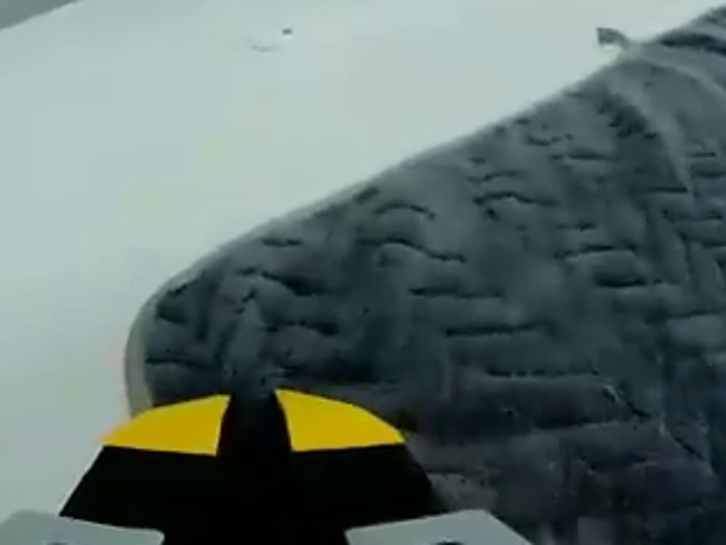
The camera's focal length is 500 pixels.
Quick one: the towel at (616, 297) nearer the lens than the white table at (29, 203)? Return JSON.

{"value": true}

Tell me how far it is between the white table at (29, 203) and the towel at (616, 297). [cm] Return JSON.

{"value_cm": 25.5}

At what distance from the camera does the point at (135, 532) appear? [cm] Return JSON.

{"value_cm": 6.6}

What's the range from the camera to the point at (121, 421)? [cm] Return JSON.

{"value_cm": 12.6}

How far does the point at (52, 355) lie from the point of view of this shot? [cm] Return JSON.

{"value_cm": 14.3}

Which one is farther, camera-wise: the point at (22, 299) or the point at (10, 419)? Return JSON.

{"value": "point at (22, 299)"}

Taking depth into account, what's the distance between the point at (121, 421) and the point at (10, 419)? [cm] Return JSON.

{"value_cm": 4.0}

